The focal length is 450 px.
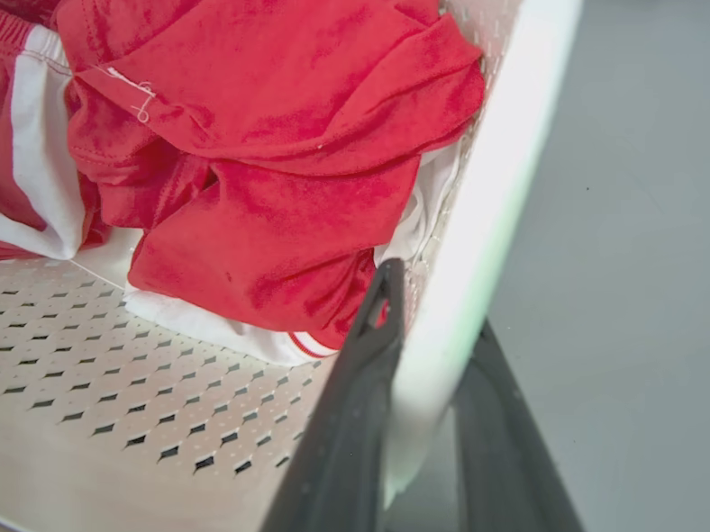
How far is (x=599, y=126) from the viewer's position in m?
0.376

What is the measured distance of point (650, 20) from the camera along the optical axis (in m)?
0.382

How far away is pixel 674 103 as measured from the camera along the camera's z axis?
377 millimetres

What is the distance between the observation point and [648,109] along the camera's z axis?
37.9cm

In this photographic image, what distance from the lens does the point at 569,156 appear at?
1.194 ft

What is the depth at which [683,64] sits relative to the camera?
1.237ft

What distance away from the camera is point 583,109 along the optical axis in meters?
0.383
